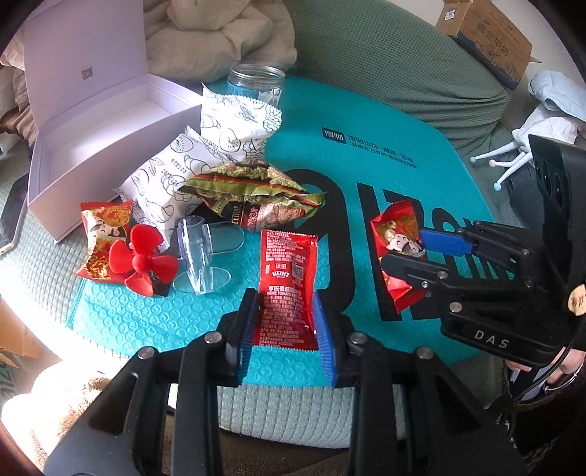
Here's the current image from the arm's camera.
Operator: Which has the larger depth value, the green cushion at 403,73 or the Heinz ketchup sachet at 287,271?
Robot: Farther: the green cushion
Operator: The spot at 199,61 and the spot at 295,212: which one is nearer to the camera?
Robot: Closer: the spot at 295,212
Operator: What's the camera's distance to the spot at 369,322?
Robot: It's roughly 0.172 m from the lens.
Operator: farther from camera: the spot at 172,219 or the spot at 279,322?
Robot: It's the spot at 172,219.
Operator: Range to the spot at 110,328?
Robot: It's about 0.118 m away.
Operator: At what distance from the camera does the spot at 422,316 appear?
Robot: The spot at 422,316 sits about 0.182 m away.
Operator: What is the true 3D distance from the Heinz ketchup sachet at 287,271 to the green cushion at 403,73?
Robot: 0.641 m
